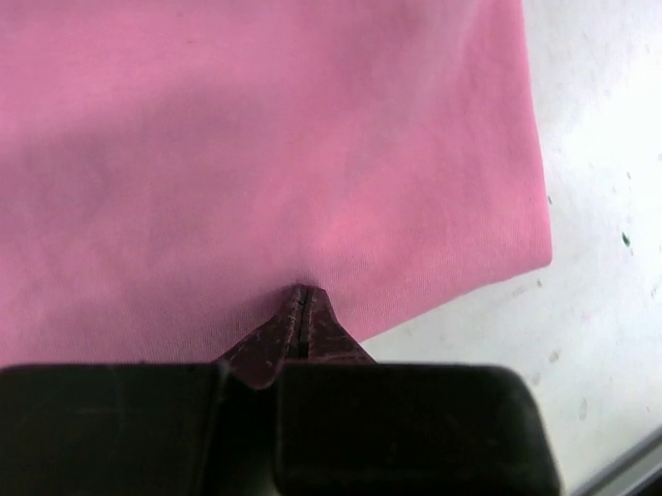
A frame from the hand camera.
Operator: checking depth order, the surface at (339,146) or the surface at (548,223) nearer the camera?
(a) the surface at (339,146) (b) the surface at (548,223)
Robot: (a)
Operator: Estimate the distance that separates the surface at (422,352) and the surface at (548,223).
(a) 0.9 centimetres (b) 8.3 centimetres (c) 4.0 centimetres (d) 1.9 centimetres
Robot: (b)
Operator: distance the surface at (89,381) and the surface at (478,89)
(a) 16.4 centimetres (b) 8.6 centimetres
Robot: (a)
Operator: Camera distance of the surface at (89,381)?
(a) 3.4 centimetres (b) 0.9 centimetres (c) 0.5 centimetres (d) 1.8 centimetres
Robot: (a)
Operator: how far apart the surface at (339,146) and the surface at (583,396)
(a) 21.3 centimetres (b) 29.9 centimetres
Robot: (a)
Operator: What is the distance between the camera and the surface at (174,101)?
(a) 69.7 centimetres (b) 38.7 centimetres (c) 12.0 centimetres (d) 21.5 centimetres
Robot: (c)
